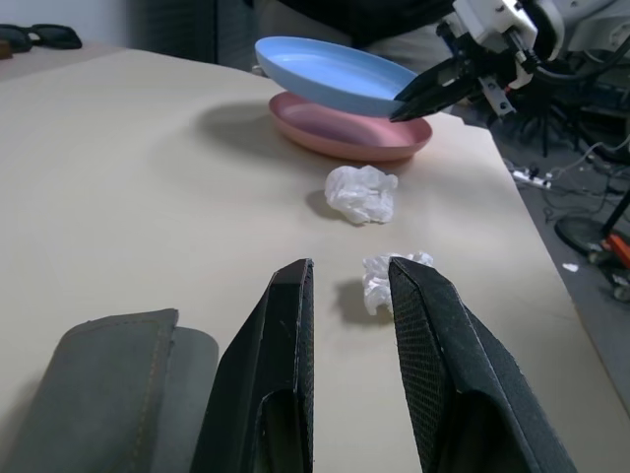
Pick the nearer of the pink plate at 345,129 and point 383,210.
Answer:
Point 383,210 is nearer the lens.
Am I right that point 140,443 is closer to the camera than point 515,240, or not?
Answer:
Yes
Between point 140,443 and the pink plate at 345,129, what's the distance?
Answer:
roughly 0.395 m
